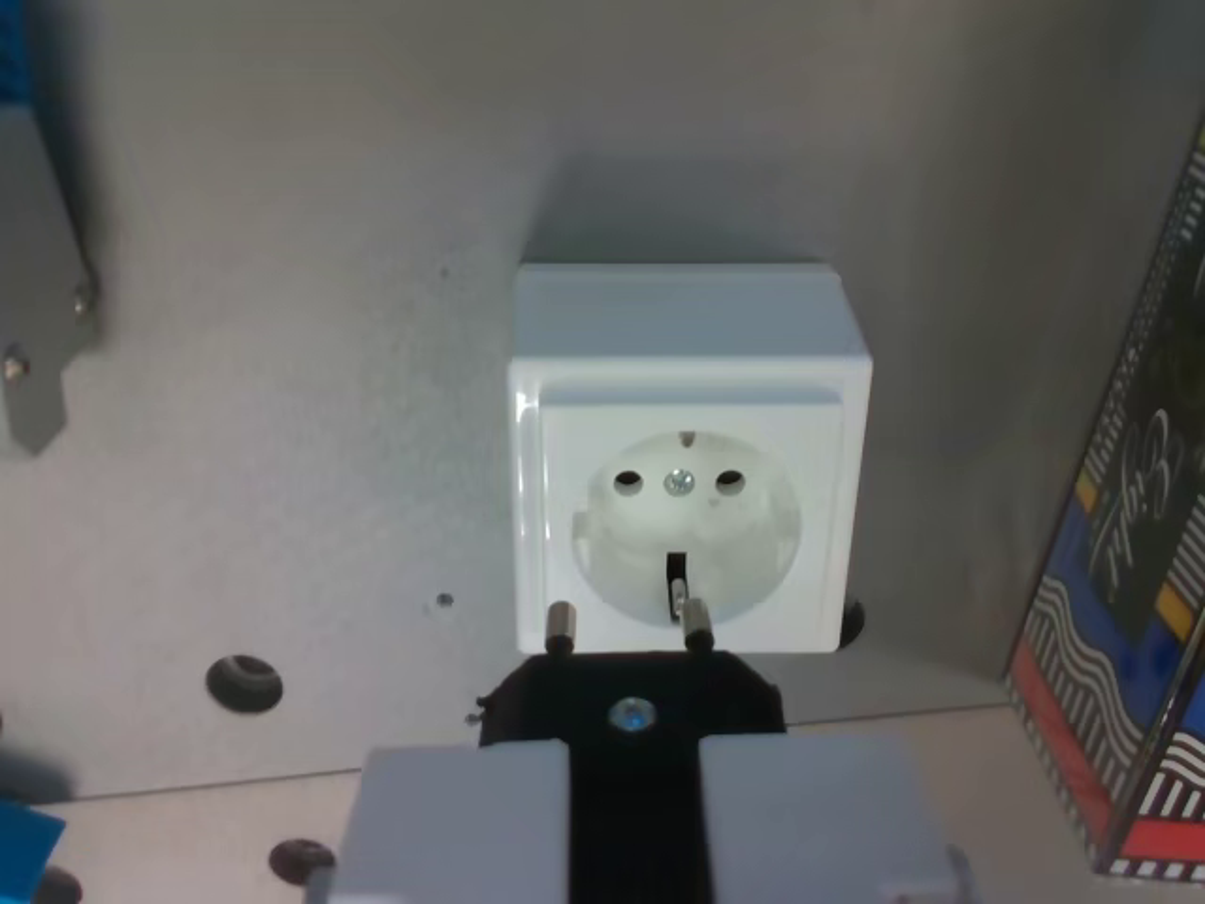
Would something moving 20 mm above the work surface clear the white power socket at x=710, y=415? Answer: nope
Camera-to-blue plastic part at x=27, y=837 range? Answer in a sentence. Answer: The photo places the blue plastic part at x=27, y=837 at a depth of 277 mm.
